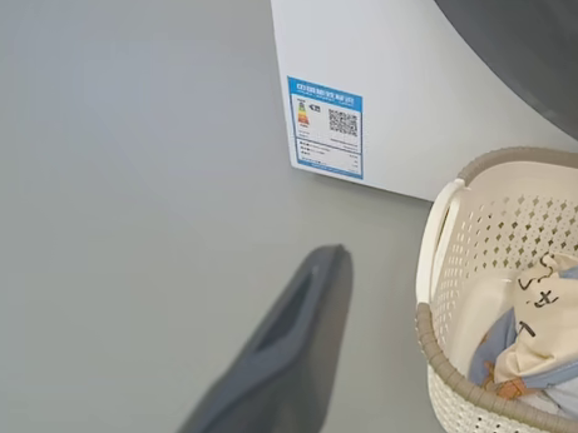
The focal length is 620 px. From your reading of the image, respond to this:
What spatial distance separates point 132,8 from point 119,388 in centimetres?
47.9

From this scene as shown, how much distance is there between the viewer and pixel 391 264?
56.5 centimetres

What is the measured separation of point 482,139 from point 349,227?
16.1 centimetres

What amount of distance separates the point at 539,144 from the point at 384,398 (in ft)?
0.76

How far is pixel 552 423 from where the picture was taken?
32.9 centimetres

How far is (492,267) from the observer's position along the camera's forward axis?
52.8 cm

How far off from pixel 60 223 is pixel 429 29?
0.37 metres

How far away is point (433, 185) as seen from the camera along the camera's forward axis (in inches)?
21.93

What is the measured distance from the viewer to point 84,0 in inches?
32.58

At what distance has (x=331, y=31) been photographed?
0.47 meters

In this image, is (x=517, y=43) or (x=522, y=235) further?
(x=522, y=235)

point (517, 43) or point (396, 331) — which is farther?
point (396, 331)

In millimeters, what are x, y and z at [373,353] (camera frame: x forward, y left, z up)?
(518, -67, -111)

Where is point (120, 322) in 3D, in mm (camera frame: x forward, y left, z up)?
(562, 126, -82)

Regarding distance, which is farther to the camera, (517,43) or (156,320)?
(156,320)

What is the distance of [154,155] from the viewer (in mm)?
668

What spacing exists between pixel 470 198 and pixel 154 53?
0.45 m

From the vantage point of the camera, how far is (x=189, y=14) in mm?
806

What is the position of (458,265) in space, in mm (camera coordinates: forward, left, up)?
(480, -128, -41)

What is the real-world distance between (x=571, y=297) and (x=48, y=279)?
1.385 ft

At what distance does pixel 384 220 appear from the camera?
59.4 centimetres
